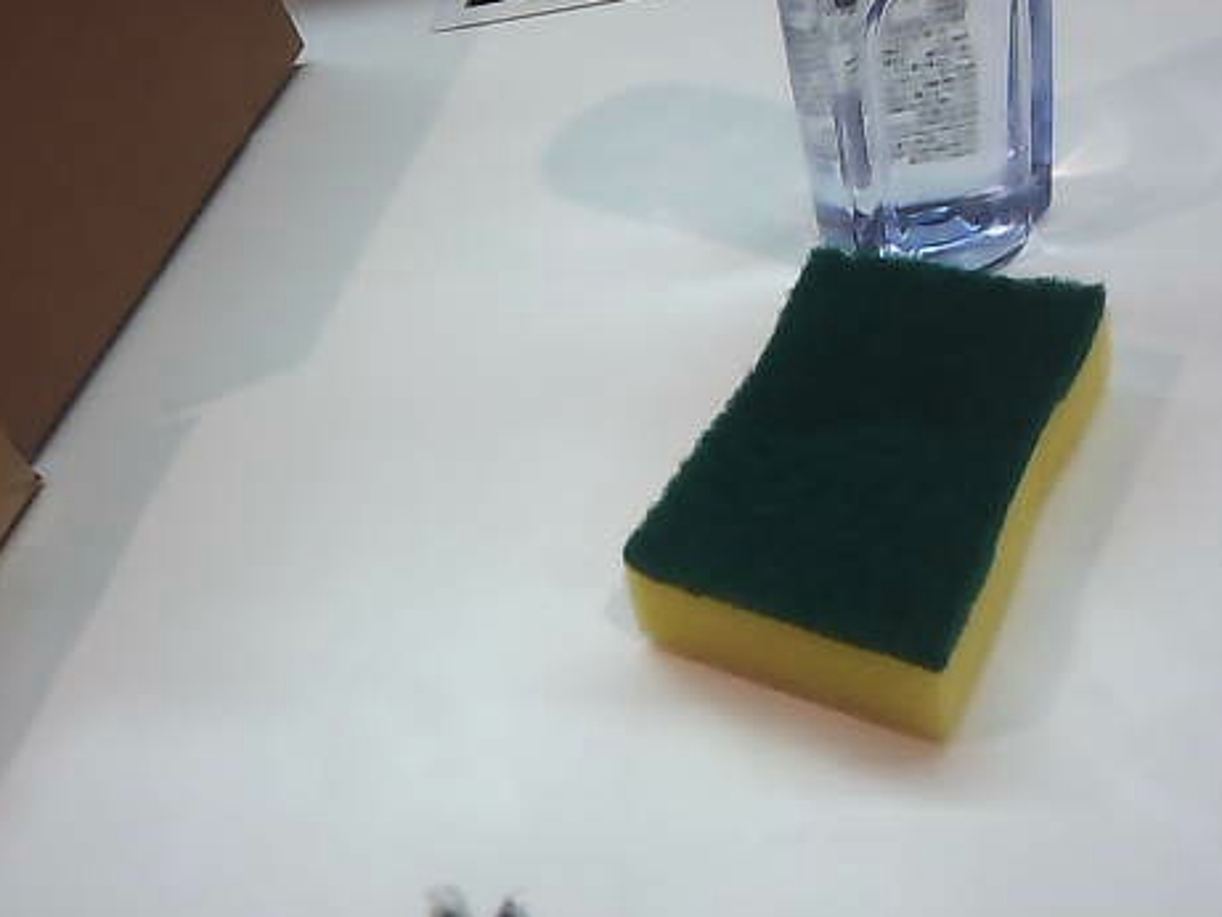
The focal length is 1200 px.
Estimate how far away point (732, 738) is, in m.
0.245
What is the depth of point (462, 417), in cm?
33.5
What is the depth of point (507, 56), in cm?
47.2
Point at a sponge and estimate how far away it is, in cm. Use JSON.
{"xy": [876, 475], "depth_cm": 24.6}
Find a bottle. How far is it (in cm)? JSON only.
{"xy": [915, 41], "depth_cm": 26.8}
